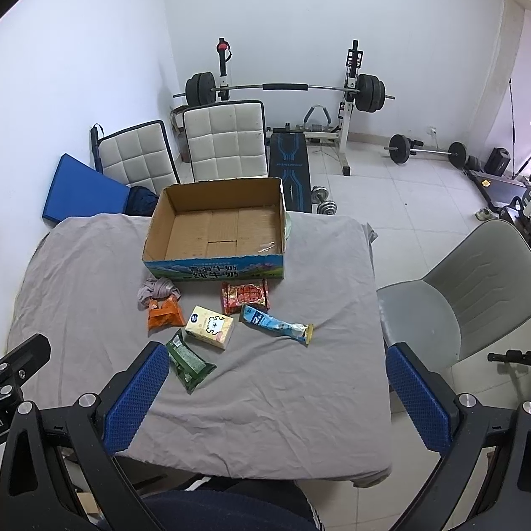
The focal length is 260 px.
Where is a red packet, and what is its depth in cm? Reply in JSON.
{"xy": [247, 295], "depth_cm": 60.1}
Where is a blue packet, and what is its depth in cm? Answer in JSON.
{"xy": [276, 324], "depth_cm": 56.2}
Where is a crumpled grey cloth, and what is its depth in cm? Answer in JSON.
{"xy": [157, 290], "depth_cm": 58.6}
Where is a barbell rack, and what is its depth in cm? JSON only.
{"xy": [283, 87], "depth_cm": 155.7}
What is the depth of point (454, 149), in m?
2.111
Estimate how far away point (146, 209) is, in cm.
111.6
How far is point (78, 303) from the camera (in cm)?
58.8
